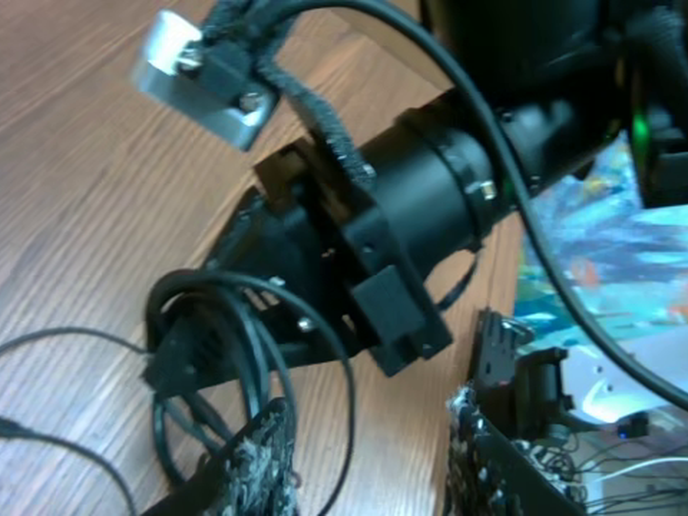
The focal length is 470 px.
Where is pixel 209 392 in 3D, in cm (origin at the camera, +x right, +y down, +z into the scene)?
(-12.8, 12.9, 45.6)

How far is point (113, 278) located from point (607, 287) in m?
1.111

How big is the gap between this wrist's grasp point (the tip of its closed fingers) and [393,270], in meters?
0.061

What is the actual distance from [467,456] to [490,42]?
125 millimetres

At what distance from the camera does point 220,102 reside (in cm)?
14.1

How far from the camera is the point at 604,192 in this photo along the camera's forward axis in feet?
3.046

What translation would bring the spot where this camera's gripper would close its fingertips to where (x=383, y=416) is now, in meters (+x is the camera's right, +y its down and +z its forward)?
(0.039, 0.144, 0.425)

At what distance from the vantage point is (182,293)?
0.573 feet

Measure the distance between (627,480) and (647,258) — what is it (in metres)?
0.798

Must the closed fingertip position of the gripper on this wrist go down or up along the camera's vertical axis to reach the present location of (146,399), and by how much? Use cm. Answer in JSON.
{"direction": "down", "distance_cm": 9.3}

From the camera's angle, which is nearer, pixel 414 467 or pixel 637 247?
pixel 414 467

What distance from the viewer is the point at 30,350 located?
41.0cm

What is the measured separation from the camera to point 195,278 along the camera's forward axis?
0.167 metres

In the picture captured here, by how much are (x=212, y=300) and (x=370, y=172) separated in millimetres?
71

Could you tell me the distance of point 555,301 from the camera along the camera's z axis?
1.225 metres

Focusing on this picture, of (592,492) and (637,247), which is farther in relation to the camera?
(592,492)

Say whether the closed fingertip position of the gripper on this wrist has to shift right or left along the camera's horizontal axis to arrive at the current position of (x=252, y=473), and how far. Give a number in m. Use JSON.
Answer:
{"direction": "left", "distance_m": 0.019}

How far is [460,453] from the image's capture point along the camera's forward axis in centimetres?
8.1

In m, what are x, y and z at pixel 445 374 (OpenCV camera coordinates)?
(0.128, 0.148, 0.581)

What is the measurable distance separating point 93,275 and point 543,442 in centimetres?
45.6

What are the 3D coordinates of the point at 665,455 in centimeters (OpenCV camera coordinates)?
(98.4, 60.4, 134.1)

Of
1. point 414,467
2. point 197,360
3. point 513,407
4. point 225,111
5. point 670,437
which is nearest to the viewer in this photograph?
point 225,111

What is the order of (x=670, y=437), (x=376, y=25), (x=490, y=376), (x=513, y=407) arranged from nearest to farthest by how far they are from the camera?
(x=513, y=407) < (x=490, y=376) < (x=376, y=25) < (x=670, y=437)

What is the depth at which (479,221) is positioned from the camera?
0.564ft

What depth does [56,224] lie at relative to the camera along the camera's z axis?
0.464 meters

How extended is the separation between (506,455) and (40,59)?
638mm

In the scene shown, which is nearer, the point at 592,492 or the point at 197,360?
the point at 197,360
